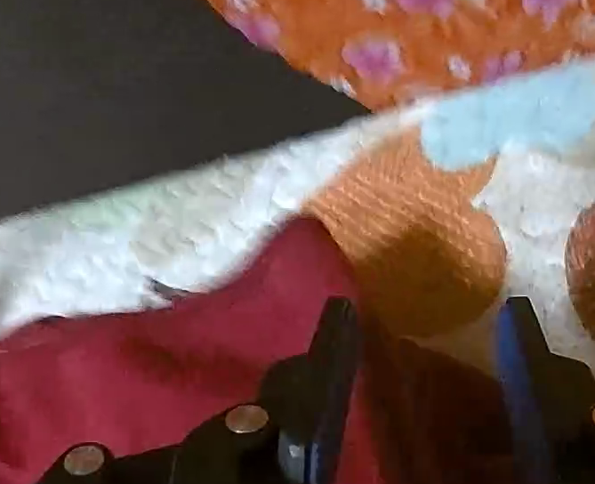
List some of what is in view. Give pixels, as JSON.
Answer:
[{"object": "maroon garment", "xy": [57, 433]}]

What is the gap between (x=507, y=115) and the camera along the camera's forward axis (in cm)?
23.1

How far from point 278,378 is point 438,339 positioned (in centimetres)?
10.8

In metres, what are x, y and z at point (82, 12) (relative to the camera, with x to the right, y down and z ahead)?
(-0.124, -0.118, 0.268)

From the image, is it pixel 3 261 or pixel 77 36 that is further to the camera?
pixel 3 261

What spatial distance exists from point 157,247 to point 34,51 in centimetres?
14.2

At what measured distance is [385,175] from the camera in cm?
24.8

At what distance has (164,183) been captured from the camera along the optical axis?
34.3 cm

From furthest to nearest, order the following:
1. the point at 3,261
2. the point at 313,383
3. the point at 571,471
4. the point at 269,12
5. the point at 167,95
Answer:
the point at 3,261 > the point at 167,95 > the point at 269,12 > the point at 313,383 > the point at 571,471

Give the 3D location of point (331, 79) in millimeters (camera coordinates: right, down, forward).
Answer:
(17, -85, 283)

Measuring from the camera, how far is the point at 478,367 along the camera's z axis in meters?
0.17

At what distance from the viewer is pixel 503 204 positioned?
0.21m

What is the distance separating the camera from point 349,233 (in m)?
0.24

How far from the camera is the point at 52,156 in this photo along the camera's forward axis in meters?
0.36

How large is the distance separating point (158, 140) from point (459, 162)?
0.618ft

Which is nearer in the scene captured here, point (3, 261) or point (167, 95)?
point (167, 95)

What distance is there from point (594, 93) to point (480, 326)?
4.67 inches

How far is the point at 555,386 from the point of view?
0.279 ft
